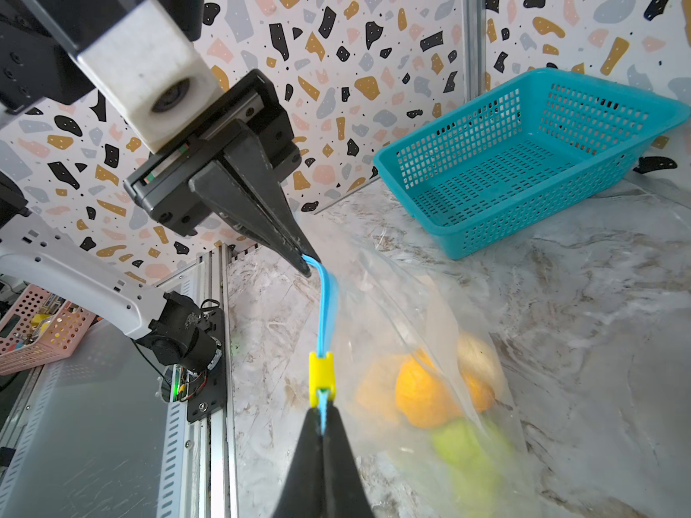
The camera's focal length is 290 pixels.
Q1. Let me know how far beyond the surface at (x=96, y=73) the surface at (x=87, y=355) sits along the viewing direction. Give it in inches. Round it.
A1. 22 inches

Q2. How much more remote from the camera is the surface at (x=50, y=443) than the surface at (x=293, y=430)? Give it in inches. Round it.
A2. 5 inches

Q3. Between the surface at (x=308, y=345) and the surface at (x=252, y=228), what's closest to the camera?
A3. The surface at (x=252, y=228)

